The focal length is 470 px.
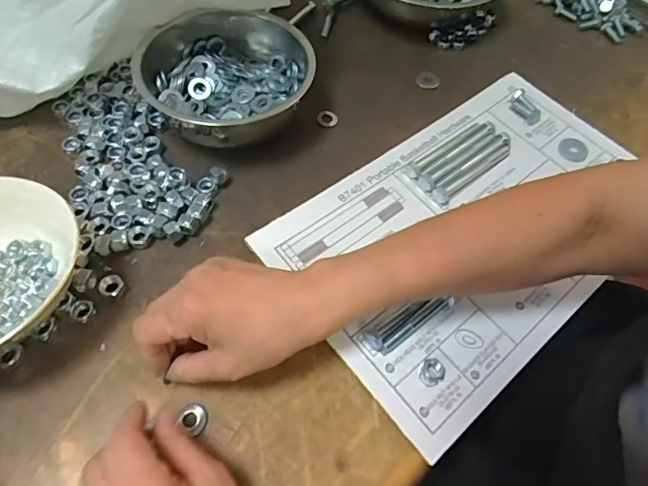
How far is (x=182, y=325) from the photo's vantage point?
30.0cm

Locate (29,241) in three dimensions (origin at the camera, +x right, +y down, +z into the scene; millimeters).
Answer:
(-237, -3, 394)

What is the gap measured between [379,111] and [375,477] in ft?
1.200

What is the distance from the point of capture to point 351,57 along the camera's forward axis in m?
0.569

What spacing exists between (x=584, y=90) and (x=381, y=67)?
263 millimetres

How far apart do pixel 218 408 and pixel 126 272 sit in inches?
5.58

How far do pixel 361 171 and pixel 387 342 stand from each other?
0.172 metres

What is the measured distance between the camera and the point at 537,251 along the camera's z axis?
309 mm

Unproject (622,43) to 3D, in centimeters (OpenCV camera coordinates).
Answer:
(43.0, -28.7, 62.6)

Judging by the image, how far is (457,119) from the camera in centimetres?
50.1

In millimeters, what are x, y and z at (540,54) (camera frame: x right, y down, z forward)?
(295, -256, 600)

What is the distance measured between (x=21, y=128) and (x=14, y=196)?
15.5 cm

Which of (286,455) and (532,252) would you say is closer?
(532,252)

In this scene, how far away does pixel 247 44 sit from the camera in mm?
524

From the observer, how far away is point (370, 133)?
20.10 inches

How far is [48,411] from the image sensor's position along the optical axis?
0.354 meters

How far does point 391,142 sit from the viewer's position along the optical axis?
503 mm

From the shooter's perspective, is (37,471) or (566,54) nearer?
(37,471)

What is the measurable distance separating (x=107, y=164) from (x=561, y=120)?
0.481 m

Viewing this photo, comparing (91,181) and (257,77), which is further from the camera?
(257,77)

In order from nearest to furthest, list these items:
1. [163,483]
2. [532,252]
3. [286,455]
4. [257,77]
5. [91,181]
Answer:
[163,483]
[532,252]
[286,455]
[91,181]
[257,77]

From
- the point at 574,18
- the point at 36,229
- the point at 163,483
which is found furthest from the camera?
the point at 574,18

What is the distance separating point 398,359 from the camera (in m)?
0.365
